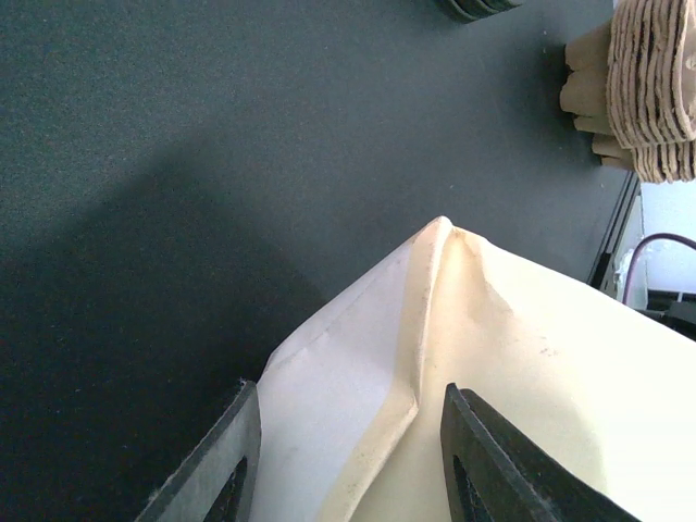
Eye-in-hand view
is the bag at (x=435, y=326) further away than 20 cm from cam
Answer yes or no.
no
how far is the bag at (x=435, y=326) from the spot at pixel (x=633, y=32) in real life
No need to be exact.
about 33 cm
Estimate how far from the lens the spot at pixel (x=633, y=32) is. No need to be exact.
about 31 cm
Say the depth of the spot at pixel (x=650, y=64). No need to be exact.
about 30 cm
